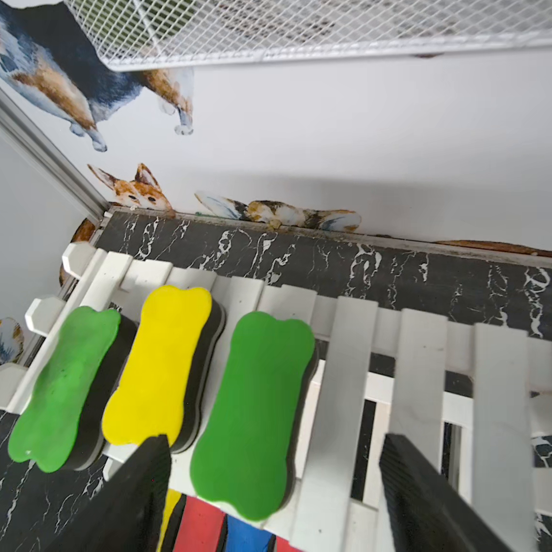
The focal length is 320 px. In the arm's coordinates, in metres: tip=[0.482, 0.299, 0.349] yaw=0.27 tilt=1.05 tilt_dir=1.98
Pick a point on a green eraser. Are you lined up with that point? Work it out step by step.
Green eraser: pixel (253, 409)
Going straight down, the gripper lands at: (316, 466)
Offset right in the picture ≈ -0.021 m
Offset up in the picture ≈ 0.017 m
Picture right, in the arm's axes = (cos(yaw), sin(yaw)) = (cos(0.27), sin(0.27)) = (0.964, 0.267)
Picture up, in the arm's axes = (-sin(yaw), cos(yaw)) = (-0.267, 0.964)
Move = offset right · picture right + offset up · picture up = -0.021 · (0.964, 0.267) + 0.017 · (-0.267, 0.964) = (-0.025, 0.011) m
Goal = tip + move = (0.482, 0.299) + (-0.025, 0.011) = (0.457, 0.310) m
Distance to move = √((-0.025)² + 0.011²) = 0.027 m
Lined up (within 0.02 m)? 0.027 ≥ 0.02, so no
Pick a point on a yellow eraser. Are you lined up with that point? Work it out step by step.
Yellow eraser: pixel (158, 363)
Going straight down, the gripper lands at: (316, 466)
Offset right in the picture ≈ -0.069 m
Offset up in the picture ≈ 0.037 m
Picture right, in the arm's axes = (cos(yaw), sin(yaw)) = (cos(0.27), sin(0.27)) = (0.964, 0.267)
Picture up, in the arm's axes = (-sin(yaw), cos(yaw)) = (-0.267, 0.964)
Move = offset right · picture right + offset up · picture up = -0.069 · (0.964, 0.267) + 0.037 · (-0.267, 0.964) = (-0.076, 0.017) m
Goal = tip + move = (0.482, 0.299) + (-0.076, 0.017) = (0.406, 0.316) m
Distance to move = √((-0.076)² + 0.017²) = 0.078 m
Lined up (within 0.02 m)? 0.078 ≥ 0.02, so no
